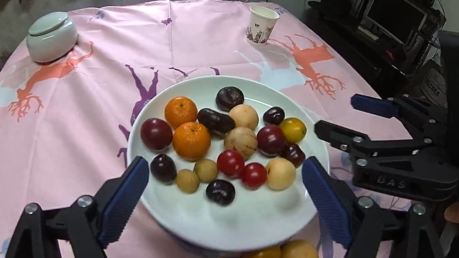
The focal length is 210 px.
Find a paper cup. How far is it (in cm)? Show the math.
Position in the image: (262, 25)
Opposite edges: (248, 23), (274, 27)
Size in the image = sqrt((274 - 248)^2 + (27 - 23)^2) = 26 px
Physical size: about 5.9 cm
Depth = focal length * physical size / size in the image = 210 * 5.9 / 26 = 47.7 cm
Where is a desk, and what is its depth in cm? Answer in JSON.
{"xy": [190, 36], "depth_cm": 48.6}
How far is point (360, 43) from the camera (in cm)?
94.6
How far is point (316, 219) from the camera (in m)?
0.221
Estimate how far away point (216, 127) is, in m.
0.261
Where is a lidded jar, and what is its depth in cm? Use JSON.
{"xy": [51, 39], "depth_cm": 33.3}
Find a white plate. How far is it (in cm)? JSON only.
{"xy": [294, 219], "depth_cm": 20.2}
